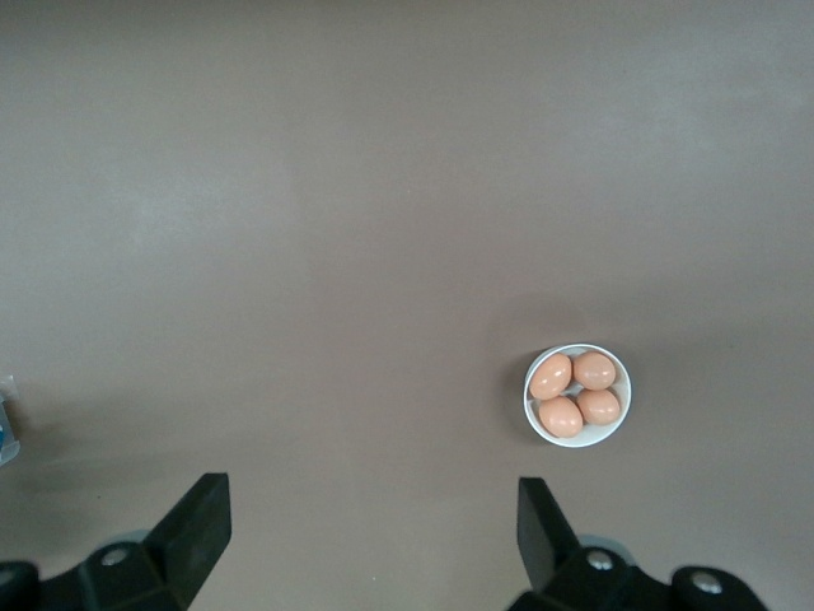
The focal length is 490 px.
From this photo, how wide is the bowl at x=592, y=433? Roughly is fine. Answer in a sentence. My estimate is 12 centimeters.
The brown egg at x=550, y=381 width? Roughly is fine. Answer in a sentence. I'd say 4 centimeters.
